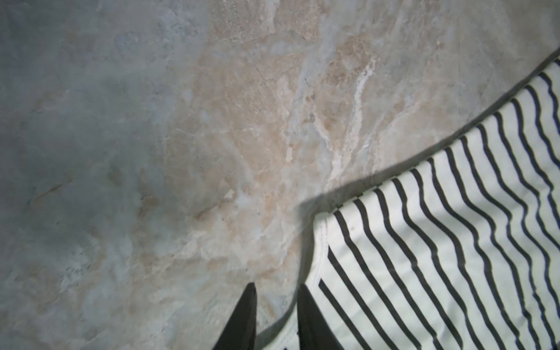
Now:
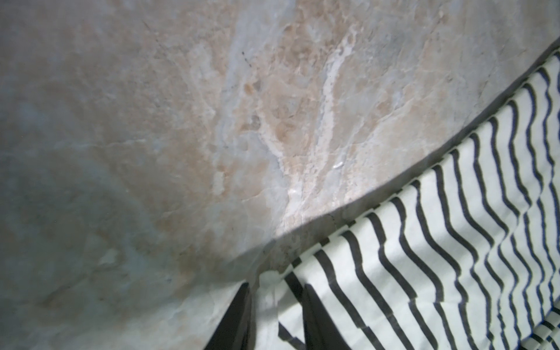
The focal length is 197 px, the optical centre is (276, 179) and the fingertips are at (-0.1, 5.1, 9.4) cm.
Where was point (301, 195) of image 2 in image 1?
[340, 165]
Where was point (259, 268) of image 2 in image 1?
[312, 213]
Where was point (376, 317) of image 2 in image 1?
[402, 261]
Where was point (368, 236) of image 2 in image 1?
[392, 194]
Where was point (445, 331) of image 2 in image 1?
[474, 298]
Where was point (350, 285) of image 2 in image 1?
[380, 234]
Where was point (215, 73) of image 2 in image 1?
[290, 91]
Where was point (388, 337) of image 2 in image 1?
[416, 290]
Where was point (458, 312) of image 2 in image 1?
[485, 280]
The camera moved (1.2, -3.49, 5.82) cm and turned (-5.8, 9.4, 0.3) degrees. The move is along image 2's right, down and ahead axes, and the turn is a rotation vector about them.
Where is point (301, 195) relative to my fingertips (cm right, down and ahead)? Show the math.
Same point in image 1: (340, 165)
Lens distortion: small
With the camera's turn undone = (340, 165) rotated by (5.8, -9.4, -0.3) degrees = (306, 145)
Shift in y = 145 − 195 = -50 px
Pixels from centre = 145 − 179 = -34 px
Depth = (focal length × move down − pixels from centre × move ahead) ÷ shift = (197 × (-3.49) − (-34) × 5.82) ÷ (-50) = (-687.53 − (-197.88)) ÷ (-50) = -489.65 ÷ (-50) = 9.8 cm
Right of the camera = (x − centre x) × depth ÷ focal length = (301 − 276) × 9.8 ÷ 197 = 1.2 cm
Down from the camera = (y − centre y) × depth ÷ focal length = (195 − 179) × 9.8 ÷ 197 = 0.8 cm
Offset = (right, down, depth) − fingertips = (1.2, 0.8, 9.8) − (-0.1, 5.1, 9.4) = (1.3, -4.3, 0.4) cm
If I closed now, would that point be between the fingertips? no
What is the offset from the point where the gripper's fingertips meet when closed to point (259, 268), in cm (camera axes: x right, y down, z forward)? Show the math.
Same point in image 1: (312, 213)
Lens distortion: small
With the camera's turn undone = (312, 213) rotated by (5.8, -9.4, -0.3) degrees = (279, 192)
Shift in y = 192 − 268 = -76 px
Pixels from centre = 192 − 179 = 13 px
Depth = (focal length × move down − pixels from centre × move ahead) ÷ shift = (197 × (-3.49) − 13 × 5.82) ÷ (-76) = (-687.53 − 75.66) ÷ (-76) = -763.19 ÷ (-76) = 10.0 cm
Right of the camera ≈ -0.9 cm
Down from the camera ≈ 4.3 cm
Offset = (right, down, depth) − fingertips = (-0.9, 4.3, 10.0) − (-0.1, 5.1, 9.4) = (-0.8, -0.8, 0.6) cm
If I closed now, would that point be between the fingertips? maybe
